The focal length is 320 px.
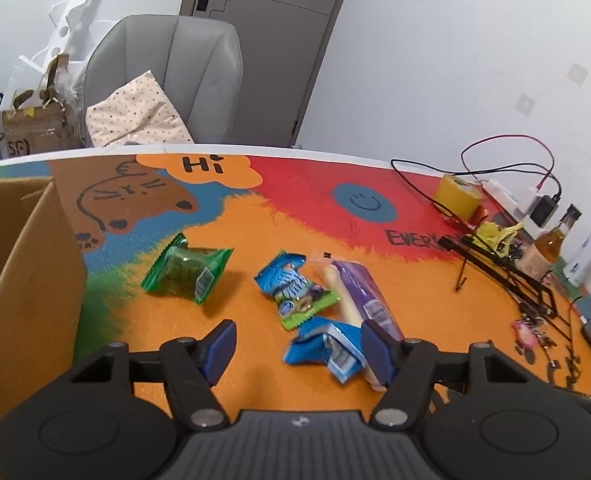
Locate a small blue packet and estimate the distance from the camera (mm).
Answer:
(328, 346), 201 mm

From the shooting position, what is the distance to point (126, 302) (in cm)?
21.0

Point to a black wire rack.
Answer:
(509, 270)

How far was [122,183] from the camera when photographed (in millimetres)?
313

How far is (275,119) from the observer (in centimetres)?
192.6

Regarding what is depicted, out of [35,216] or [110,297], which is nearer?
[35,216]

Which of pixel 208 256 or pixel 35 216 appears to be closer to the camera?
pixel 35 216

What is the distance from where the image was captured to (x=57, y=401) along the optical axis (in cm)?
5.2

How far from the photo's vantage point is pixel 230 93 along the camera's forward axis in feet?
2.575

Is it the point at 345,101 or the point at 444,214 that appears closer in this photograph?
the point at 444,214

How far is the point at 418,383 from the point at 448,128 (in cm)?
106.2

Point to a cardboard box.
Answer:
(20, 289)

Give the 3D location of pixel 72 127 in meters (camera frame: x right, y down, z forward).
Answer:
(-1.146, -0.592, 1.246)

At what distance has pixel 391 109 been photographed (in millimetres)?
1183

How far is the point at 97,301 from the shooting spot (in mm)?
201

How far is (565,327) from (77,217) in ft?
2.180

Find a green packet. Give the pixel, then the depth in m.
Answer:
(186, 270), 0.215 m

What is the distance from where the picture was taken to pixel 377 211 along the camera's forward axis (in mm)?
412

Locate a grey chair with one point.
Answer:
(167, 79)

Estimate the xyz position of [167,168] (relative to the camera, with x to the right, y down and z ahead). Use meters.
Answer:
(-0.157, -0.089, 0.357)

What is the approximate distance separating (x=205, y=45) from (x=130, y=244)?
775mm

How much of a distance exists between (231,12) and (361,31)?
704 millimetres

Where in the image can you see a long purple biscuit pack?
(364, 302)
